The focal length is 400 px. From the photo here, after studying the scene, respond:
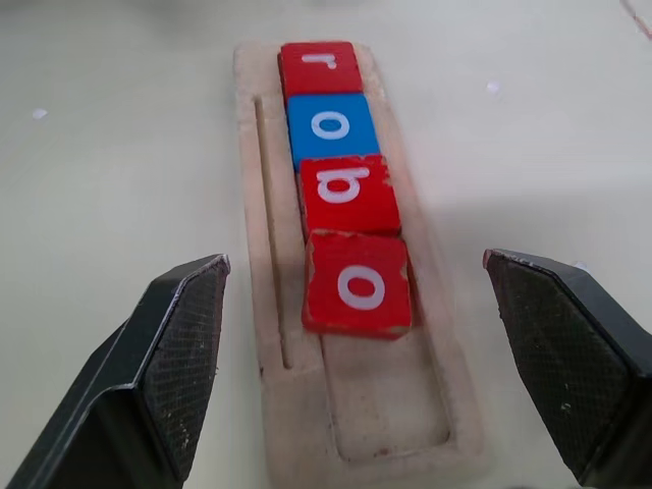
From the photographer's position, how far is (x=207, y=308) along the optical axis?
8.5 cm

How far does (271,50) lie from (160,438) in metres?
0.15

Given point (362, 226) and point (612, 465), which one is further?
point (362, 226)

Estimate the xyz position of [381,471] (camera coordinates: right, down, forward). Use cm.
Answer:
(1.5, 5.8, 10.1)

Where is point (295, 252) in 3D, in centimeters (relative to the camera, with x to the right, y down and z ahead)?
(-0.8, 0.3, 12.9)

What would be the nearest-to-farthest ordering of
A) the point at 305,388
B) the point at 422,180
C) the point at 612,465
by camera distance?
the point at 612,465 → the point at 305,388 → the point at 422,180

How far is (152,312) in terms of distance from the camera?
0.221 ft

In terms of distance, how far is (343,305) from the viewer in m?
0.11

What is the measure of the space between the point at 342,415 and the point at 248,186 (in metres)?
0.08

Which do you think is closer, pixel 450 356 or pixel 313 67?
pixel 450 356

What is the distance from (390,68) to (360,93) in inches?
1.16

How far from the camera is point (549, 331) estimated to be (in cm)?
7.4

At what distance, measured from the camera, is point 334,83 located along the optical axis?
15.9 centimetres

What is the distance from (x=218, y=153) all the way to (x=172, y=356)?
0.10m

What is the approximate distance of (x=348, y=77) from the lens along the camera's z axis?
161 millimetres

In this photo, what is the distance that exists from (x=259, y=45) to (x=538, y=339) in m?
0.15

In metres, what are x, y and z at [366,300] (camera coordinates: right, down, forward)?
(0.013, 0.016, 0.114)

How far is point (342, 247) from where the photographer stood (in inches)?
4.80

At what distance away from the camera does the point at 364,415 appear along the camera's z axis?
10.8 cm

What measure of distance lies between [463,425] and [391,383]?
2.1 cm

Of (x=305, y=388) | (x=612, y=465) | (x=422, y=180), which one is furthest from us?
(x=422, y=180)

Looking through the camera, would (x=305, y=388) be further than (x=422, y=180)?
No

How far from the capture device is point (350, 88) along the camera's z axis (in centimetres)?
15.9
